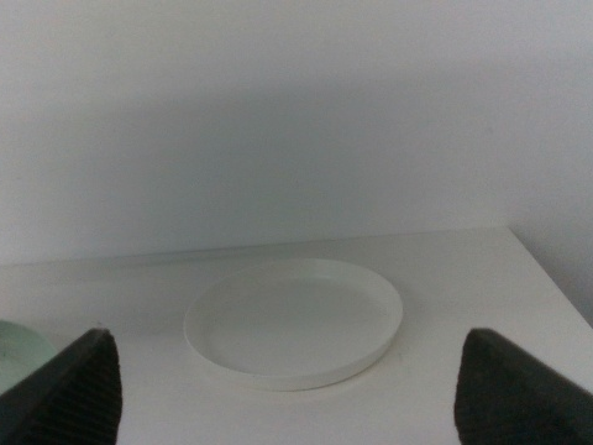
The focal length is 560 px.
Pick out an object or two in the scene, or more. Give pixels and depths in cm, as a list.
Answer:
- white bowl (294, 320): 48.7 cm

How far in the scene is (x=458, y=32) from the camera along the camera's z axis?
0.565 m

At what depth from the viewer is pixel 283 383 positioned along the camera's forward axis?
398 mm

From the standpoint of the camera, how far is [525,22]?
562 millimetres

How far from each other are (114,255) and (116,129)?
156 millimetres

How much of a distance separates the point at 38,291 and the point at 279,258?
26.6 centimetres

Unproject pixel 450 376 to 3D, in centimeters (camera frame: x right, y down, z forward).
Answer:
(10.9, 11.0, 40.9)

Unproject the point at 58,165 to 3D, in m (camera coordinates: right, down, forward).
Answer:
(-0.269, -0.065, 0.615)

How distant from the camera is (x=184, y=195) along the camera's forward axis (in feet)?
2.070

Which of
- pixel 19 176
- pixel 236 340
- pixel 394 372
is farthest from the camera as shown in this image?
pixel 19 176

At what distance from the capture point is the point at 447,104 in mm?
593

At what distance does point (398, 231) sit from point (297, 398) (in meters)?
0.302

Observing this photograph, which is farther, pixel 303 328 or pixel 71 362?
pixel 303 328

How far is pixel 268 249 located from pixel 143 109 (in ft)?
0.686

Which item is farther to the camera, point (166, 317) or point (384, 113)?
point (384, 113)

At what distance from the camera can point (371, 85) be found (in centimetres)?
58.5

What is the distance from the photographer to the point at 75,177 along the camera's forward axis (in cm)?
62.1

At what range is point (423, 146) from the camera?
0.611 m
